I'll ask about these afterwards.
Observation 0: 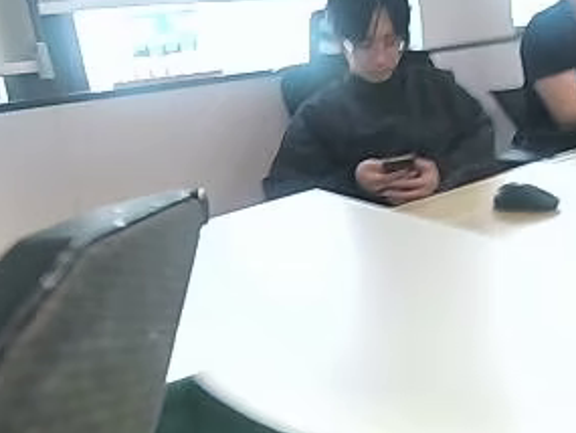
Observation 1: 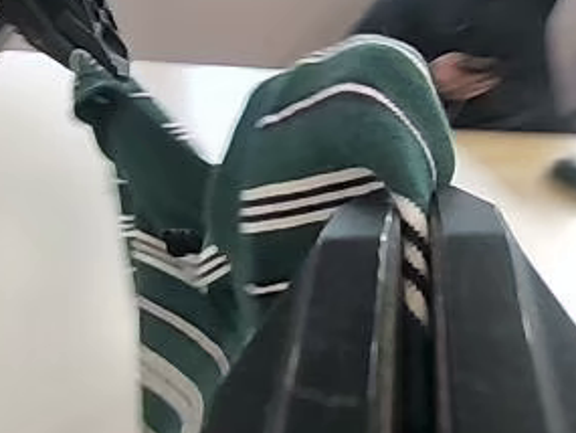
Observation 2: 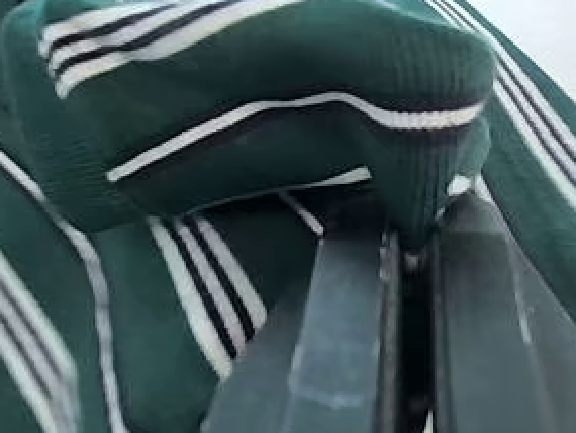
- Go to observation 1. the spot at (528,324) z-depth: 6.4 cm.
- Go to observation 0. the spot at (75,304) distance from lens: 7.2 cm.
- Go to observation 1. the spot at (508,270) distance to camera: 6.9 cm.
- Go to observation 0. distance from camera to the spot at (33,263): 7.3 cm.
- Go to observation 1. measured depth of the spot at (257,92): 12.0 cm.
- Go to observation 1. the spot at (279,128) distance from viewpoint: 10.9 cm.
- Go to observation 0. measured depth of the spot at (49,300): 6.9 cm.
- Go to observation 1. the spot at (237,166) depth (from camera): 11.7 cm.
